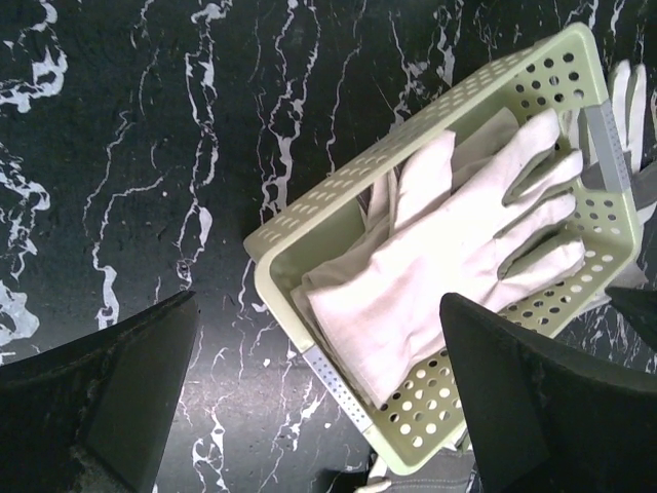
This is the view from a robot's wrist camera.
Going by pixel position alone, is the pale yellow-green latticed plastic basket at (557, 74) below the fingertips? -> No.
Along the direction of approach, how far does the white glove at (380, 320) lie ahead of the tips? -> 75 mm.
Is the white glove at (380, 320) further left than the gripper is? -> No.
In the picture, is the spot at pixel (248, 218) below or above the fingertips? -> Above.
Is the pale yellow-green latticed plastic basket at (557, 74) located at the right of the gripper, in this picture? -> Yes.
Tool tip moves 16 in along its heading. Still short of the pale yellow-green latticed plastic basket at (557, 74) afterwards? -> No.
